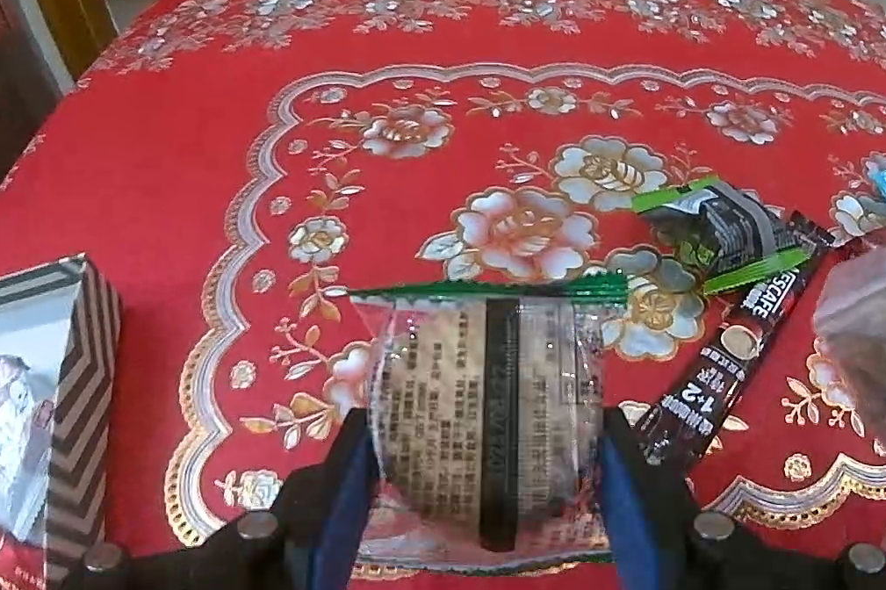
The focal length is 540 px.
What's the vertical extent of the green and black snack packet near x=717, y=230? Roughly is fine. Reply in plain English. I'd say 3 cm.
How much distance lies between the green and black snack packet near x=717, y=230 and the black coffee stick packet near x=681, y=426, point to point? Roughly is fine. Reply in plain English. About 8 cm apart.
